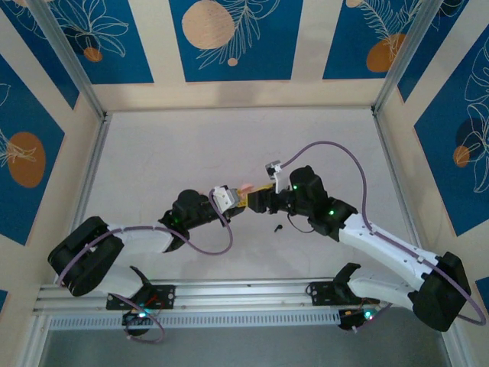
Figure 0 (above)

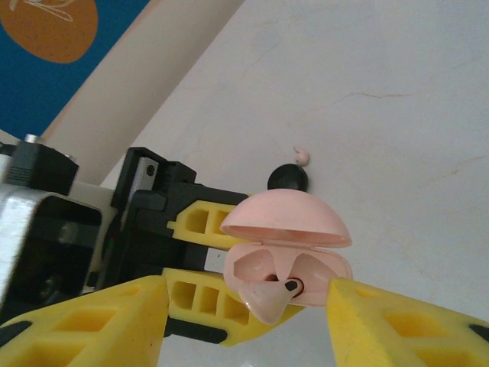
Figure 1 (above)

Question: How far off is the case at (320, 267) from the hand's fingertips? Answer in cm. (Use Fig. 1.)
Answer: 3.1cm.

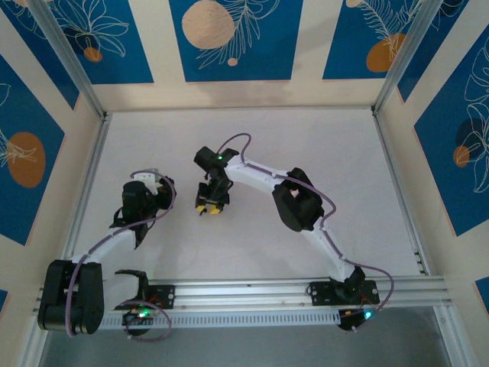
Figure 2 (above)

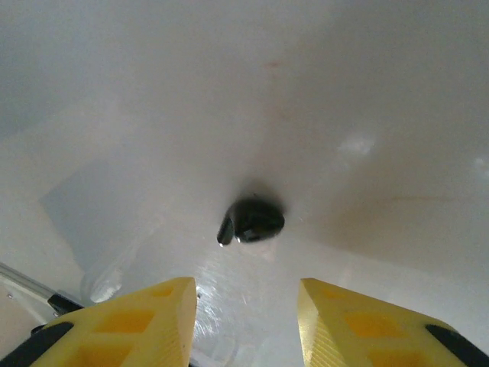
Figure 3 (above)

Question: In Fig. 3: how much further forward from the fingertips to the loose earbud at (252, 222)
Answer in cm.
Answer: 1.0cm.

